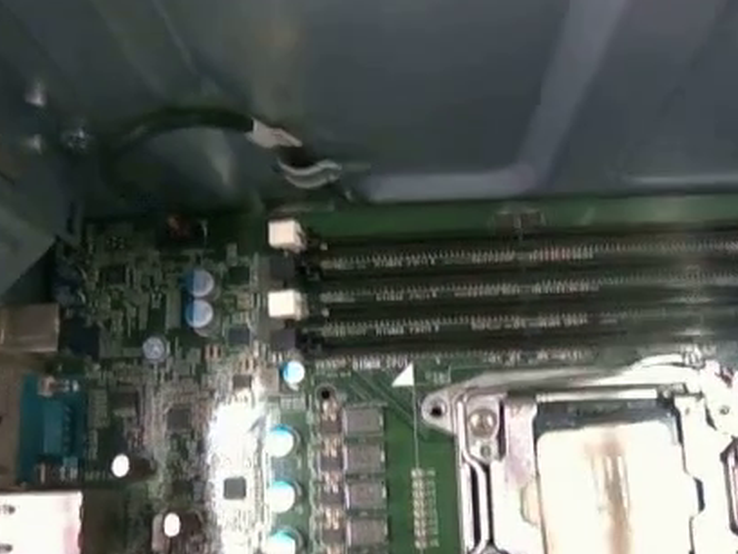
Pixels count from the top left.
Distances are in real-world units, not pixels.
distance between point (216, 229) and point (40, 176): 64 mm.
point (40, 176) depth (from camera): 171 mm.
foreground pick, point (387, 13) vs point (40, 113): Point (387, 13).
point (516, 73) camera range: 164 mm.
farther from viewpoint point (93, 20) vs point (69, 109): Point (69, 109).
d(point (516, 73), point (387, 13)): 36 mm.
